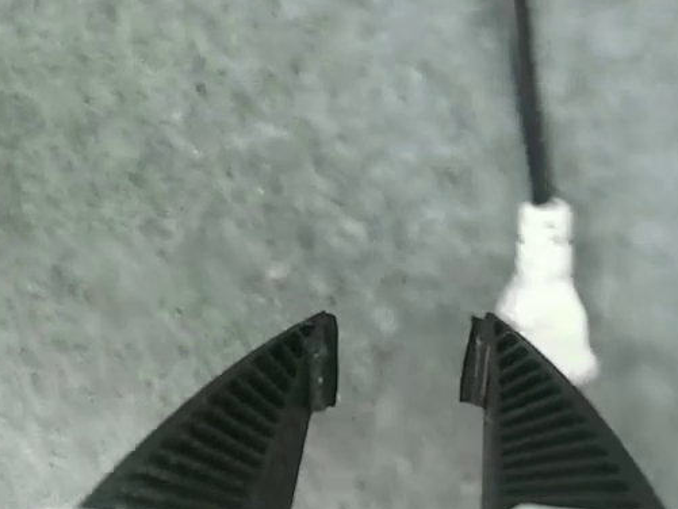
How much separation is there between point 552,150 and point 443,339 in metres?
0.052

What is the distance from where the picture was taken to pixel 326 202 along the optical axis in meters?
0.140

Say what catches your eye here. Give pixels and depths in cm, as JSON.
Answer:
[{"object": "white plug", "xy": [546, 295], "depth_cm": 13.2}]

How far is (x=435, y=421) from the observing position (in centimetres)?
15.7

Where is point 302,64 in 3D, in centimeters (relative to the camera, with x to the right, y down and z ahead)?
(-0.8, -4.0, 12.9)

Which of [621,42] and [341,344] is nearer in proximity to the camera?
[621,42]

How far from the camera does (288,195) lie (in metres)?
0.143

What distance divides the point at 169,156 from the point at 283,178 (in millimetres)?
29

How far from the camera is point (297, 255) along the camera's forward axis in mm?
148

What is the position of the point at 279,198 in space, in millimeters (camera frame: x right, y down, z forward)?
(-14, -13, 144)

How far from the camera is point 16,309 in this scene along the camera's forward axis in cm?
18.3

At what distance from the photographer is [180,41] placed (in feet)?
0.444

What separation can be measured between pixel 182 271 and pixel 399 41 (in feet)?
0.264

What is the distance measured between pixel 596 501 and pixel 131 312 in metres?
0.128

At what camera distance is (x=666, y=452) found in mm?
142

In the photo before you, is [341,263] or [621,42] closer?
[621,42]

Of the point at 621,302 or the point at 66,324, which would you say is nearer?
the point at 621,302

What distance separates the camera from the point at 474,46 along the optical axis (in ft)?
0.384
